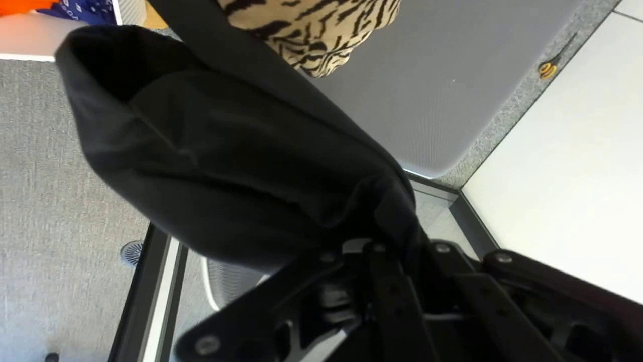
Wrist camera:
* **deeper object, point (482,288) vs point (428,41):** point (428,41)
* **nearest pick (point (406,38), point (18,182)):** point (406,38)
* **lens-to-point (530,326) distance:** 8.4 cm
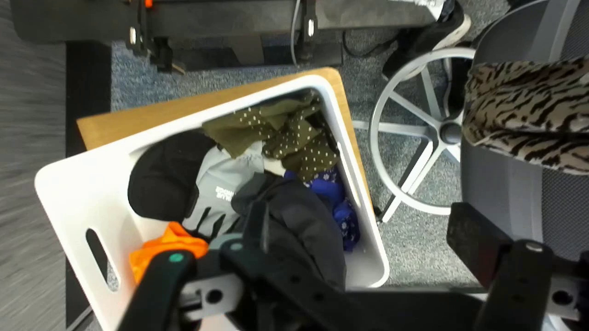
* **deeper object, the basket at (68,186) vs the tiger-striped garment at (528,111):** the basket
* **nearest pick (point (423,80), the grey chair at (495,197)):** the grey chair at (495,197)
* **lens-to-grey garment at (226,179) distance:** 51.6 cm
